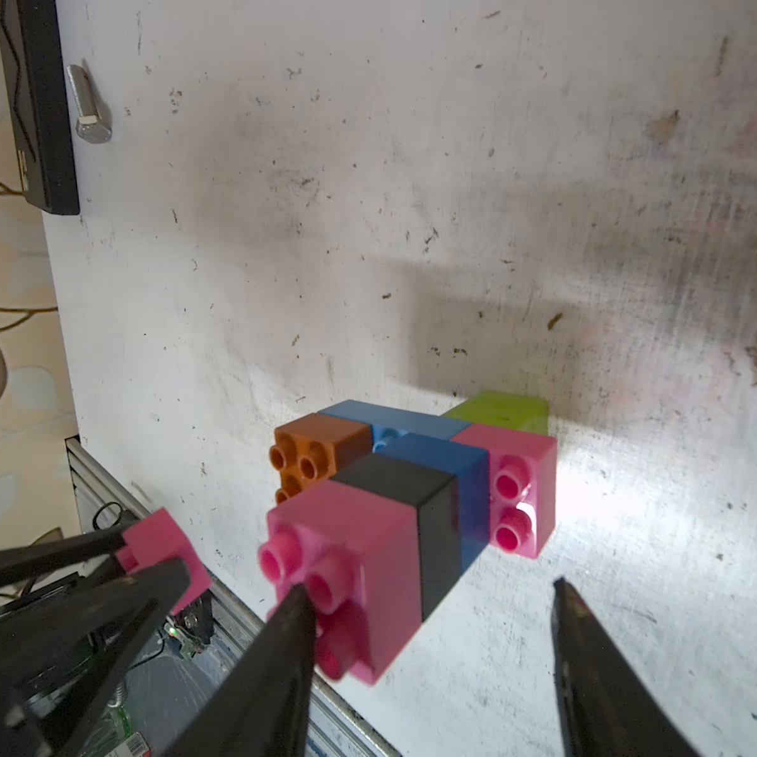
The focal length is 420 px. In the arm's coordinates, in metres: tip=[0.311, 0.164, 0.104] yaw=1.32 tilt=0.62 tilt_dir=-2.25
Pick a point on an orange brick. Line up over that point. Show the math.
Orange brick: pixel (318, 443)
Spot straight below the gripper: (526, 506)
Gap right in the image ≈ -0.073 m
Gap up in the image ≈ 0.011 m
Image right, in the arm's axes = (cos(yaw), sin(yaw)) = (cos(1.32), sin(1.32)) = (0.248, 0.969)
Image up, in the arm's axes = (-sin(yaw), cos(yaw)) = (-0.969, 0.248)
Move = gap right · image right + gap up · image up = -0.073 · (0.248, 0.969) + 0.011 · (-0.969, 0.248) = (-0.029, -0.068) m
Goal = tip + move = (0.311, 0.164) + (-0.029, -0.068) = (0.282, 0.096) m
Length of the move = √((-0.029)² + (-0.068)²) = 0.074 m
Already lined up (within 0.02 m)? 0.074 ≥ 0.02, so no
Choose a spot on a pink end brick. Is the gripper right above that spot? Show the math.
Pink end brick: pixel (520, 453)
Spot straight below the gripper: (526, 506)
Gap right in the image ≈ -0.005 m
Gap up in the image ≈ 0.015 m
Image right, in the arm's axes = (cos(yaw), sin(yaw)) = (cos(1.32), sin(1.32)) = (0.248, 0.969)
Image up, in the arm's axes = (-sin(yaw), cos(yaw)) = (-0.969, 0.248)
Move = gap right · image right + gap up · image up = -0.005 · (0.248, 0.969) + 0.015 · (-0.969, 0.248) = (-0.016, -0.001) m
Goal = tip + move = (0.311, 0.164) + (-0.016, -0.001) = (0.295, 0.163) m
Length of the move = √((-0.016)² + (-0.001)²) = 0.016 m
Lined up (within 0.02 m)? 0.016 < 0.02, so yes
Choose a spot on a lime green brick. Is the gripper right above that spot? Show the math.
Lime green brick: pixel (495, 408)
Spot straight below the gripper: (526, 506)
Gap right in the image ≈ -0.028 m
Gap up in the image ≈ 0.018 m
Image right, in the arm's axes = (cos(yaw), sin(yaw)) = (cos(1.32), sin(1.32)) = (0.248, 0.969)
Image up, in the arm's axes = (-sin(yaw), cos(yaw)) = (-0.969, 0.248)
Move = gap right · image right + gap up · image up = -0.028 · (0.248, 0.969) + 0.018 · (-0.969, 0.248) = (-0.024, -0.023) m
Goal = tip + move = (0.311, 0.164) + (-0.024, -0.023) = (0.287, 0.141) m
Length of the move = √((-0.024)² + (-0.023)²) = 0.033 m
Lined up (within 0.02 m)? 0.033 ≥ 0.02, so no
